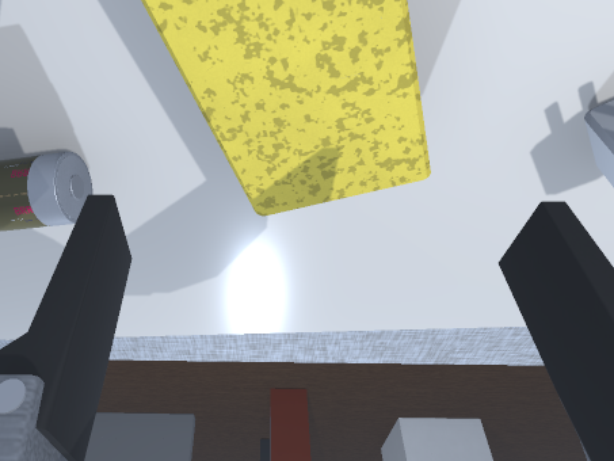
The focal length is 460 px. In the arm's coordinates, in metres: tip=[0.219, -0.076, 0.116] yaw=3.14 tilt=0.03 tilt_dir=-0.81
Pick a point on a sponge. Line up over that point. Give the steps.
Sponge: at (297, 33)
Going straight down, the gripper lands at: (305, 84)
Error right in the image ≈ -0.004 m
Error up in the image ≈ 0.018 m
Image right, in the arm's axes = (cos(yaw), sin(yaw)) = (cos(3.14), sin(3.14)) = (-1.000, 0.002)
Image up, in the arm's axes = (-sin(yaw), cos(yaw)) = (-0.002, -1.000)
Move = error right × image right + error up × image up = -0.004 × (-1.000, 0.002) + 0.018 × (-0.002, -1.000) = (0.004, -0.018) m
Target = tip + move = (0.219, -0.076) + (0.004, -0.018) = (0.223, -0.094) m
Distance to move = √(0.004² + (-0.018)²) = 0.018 m
Lined up to begin with (within 0.02 m)? 0.018 < 0.02, so yes
